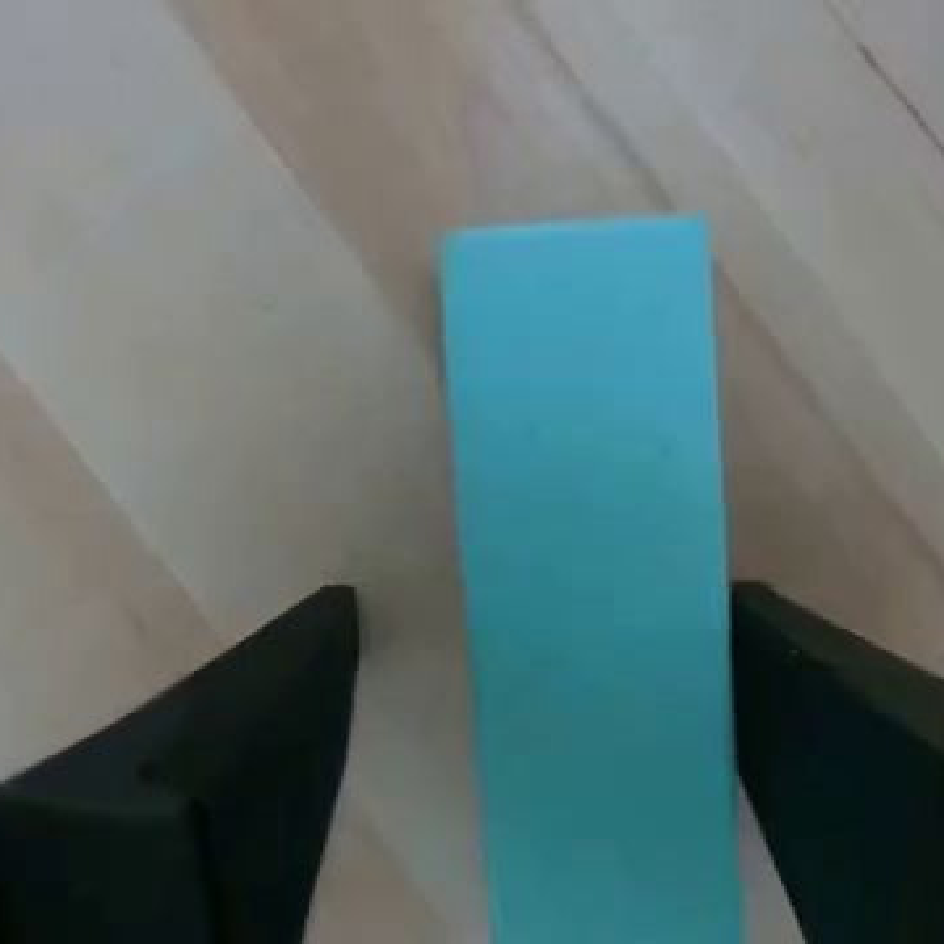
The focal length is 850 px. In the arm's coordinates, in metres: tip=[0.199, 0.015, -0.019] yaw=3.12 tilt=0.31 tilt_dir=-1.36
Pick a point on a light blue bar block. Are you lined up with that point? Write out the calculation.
Light blue bar block: pixel (583, 525)
Where the gripper would land: (540, 624)
Offset right in the picture ≈ 0.004 m
Offset up in the picture ≈ 0.015 m
Picture right, in the arm's axes = (cos(yaw), sin(yaw)) = (cos(3.12), sin(3.12)) = (-1.000, 0.022)
Picture up, in the arm's axes = (-sin(yaw), cos(yaw)) = (-0.022, -1.000)
Move = offset right · picture right + offset up · picture up = 0.004 · (-1.000, 0.022) + 0.015 · (-0.022, -1.000) = (-0.004, -0.015) m
Target = tip + move = (0.199, 0.015) + (-0.004, -0.015) = (0.195, 0.000) m
Distance to move = √((-0.004)² + (-0.015)²) = 0.016 m
Lined up (within 0.02 m)? 0.016 < 0.02, so yes
